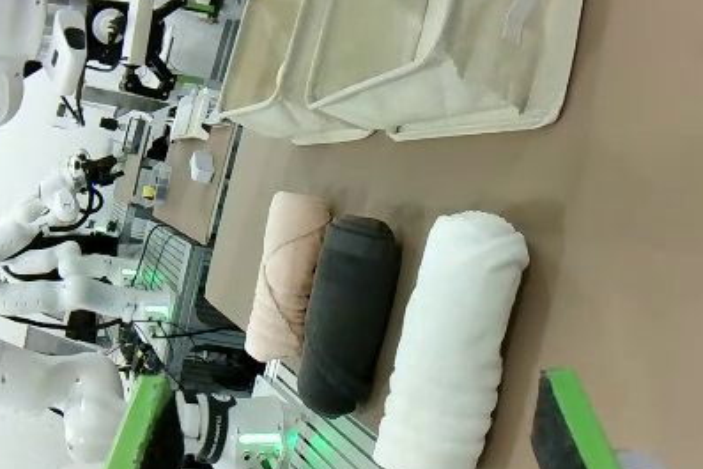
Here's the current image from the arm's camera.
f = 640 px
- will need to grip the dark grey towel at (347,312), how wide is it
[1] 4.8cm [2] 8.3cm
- [2]
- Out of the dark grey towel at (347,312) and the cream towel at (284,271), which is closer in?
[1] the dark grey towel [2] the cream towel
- [1]
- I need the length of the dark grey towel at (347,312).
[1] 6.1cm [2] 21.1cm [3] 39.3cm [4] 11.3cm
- [2]
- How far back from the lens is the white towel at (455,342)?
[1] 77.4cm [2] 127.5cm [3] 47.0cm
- [3]
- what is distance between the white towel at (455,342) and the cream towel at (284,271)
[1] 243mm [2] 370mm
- [2]
